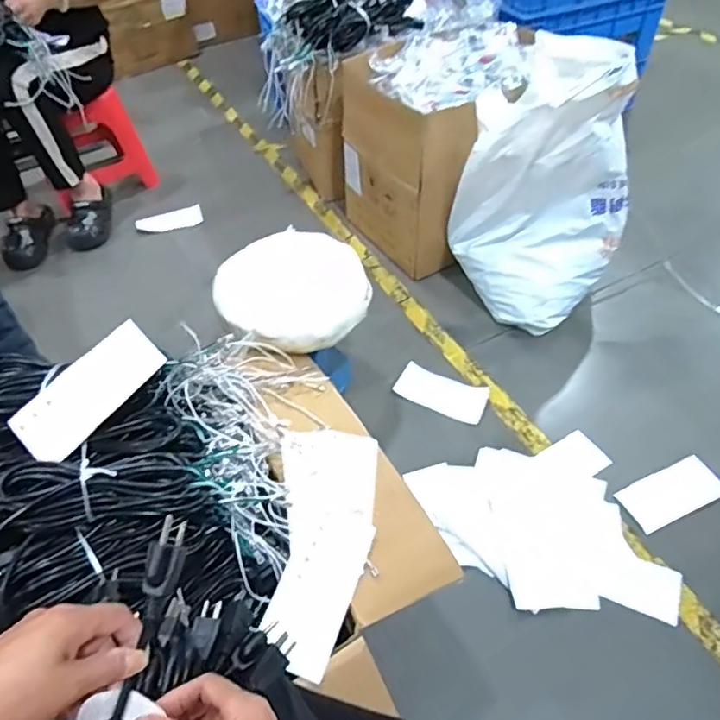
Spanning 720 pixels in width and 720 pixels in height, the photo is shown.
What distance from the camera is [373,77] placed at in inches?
53.83

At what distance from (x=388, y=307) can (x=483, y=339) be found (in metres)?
0.247

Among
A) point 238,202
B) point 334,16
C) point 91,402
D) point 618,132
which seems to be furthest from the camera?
point 238,202

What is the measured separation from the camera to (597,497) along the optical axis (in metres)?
1.034

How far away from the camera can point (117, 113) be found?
70.01 inches

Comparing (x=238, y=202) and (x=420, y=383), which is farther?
(x=238, y=202)

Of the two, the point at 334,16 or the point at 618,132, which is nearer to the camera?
the point at 618,132

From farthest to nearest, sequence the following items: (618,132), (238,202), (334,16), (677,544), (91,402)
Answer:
(238,202), (334,16), (618,132), (677,544), (91,402)

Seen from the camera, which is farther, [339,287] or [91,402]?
[339,287]

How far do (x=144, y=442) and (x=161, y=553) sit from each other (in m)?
0.339

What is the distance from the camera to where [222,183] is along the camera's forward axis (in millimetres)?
1919

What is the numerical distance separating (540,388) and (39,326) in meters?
1.304

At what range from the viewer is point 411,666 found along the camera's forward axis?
86.8cm

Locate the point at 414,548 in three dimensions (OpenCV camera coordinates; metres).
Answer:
(0.072, 0.246, 0.738)

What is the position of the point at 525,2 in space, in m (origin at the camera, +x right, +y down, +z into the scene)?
(0.500, -1.082, 1.707)

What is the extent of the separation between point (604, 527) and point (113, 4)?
262.0 centimetres

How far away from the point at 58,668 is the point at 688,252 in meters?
1.624

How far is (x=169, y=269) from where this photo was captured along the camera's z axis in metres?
1.636

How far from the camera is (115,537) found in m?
0.700

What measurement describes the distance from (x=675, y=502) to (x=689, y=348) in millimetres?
438

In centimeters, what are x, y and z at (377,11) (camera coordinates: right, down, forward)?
(4.5, -89.3, 144.8)

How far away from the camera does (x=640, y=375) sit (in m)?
1.242

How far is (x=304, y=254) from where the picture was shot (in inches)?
43.46
